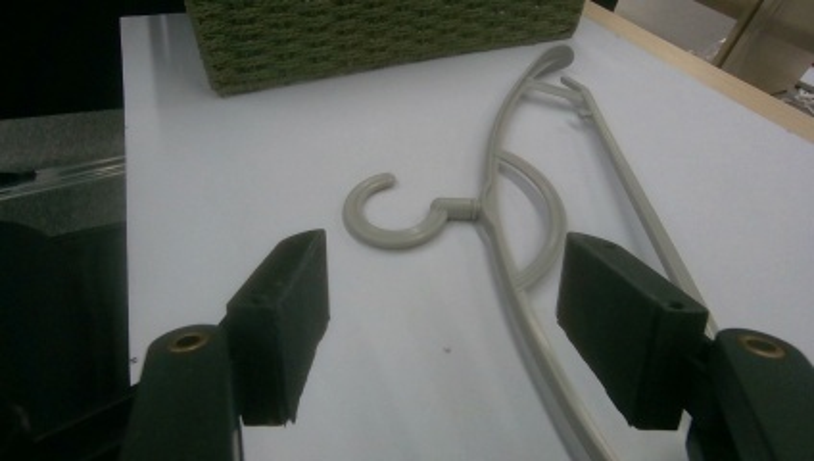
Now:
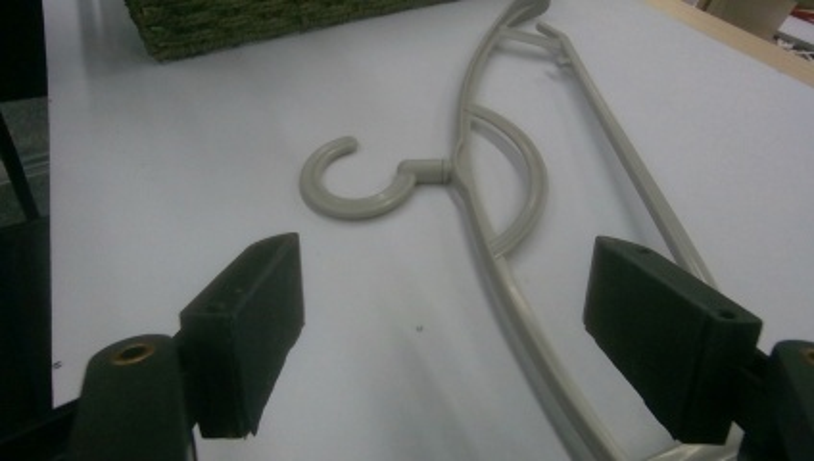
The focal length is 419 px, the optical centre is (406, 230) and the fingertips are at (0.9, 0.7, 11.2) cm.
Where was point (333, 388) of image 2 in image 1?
[369, 400]
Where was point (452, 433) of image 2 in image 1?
[473, 445]
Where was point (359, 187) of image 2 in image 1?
[396, 219]
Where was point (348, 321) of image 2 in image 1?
[384, 340]
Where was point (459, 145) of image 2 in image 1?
[488, 186]
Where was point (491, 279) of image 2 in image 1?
[513, 310]
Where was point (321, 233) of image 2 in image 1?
[361, 259]
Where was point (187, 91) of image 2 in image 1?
[244, 123]
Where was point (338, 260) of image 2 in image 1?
[376, 284]
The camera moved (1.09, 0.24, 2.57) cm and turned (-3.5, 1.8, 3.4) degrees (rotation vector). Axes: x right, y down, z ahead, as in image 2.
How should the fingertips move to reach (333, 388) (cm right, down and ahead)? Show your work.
Same point in image 1: (369, 400)
Lens distortion: small
Corrected for the turn = (369, 400) rotated by (3.5, -1.8, -3.4) degrees = (366, 374)
Shift in x = 366 - 333 = 33 px
Pixels from centre = 366 - 406 = -40 px
Depth = (focal length * move right - pixels from centre * move ahead) / shift = (419 * 1.09 - (-40) * 2.57) / 33 = (456.71 - (-102.8)) / 33 = 559.51 / 33 = 17.0 cm
Right of the camera = (x - centre x) * depth / focal length = (333 - 406) * 17.0 / 419 = -3.0 cm
Down from the camera = (y - centre y) * depth / focal length = (388 - 230) * 17.0 / 419 = 6.4 cm
Offset = (right, down, depth) - fingertips = (-3.0, 6.4, 17.0) - (0.9, 0.7, 11.2) = (-3.9, 5.7, 5.8) cm
Between the fingers? no
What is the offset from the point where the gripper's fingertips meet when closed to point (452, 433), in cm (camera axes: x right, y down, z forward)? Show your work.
Same point in image 1: (473, 445)
Lens distortion: small
Corrected for the turn = (473, 445) rotated by (3.5, -1.8, -3.4) degrees = (469, 409)
Shift in y = 409 - 433 = -24 px
Pixels from centre = 409 - 230 = 179 px
Depth = (focal length * move down - pixels from centre * move ahead) / shift = (419 * 0.24 - 179 * 2.57) / (-24) = (100.56 - 460.03) / (-24) = -359.47 / (-24) = 15.0 cm
Right of the camera = (x - centre x) * depth / focal length = (452 - 406) * 15.0 / 419 = 1.6 cm
Down from the camera = (y - centre y) * depth / focal length = (433 - 230) * 15.0 / 419 = 7.3 cm
Offset = (right, down, depth) - fingertips = (1.6, 7.3, 15.0) - (0.9, 0.7, 11.2) = (0.7, 6.6, 3.8) cm
Between the fingers? no
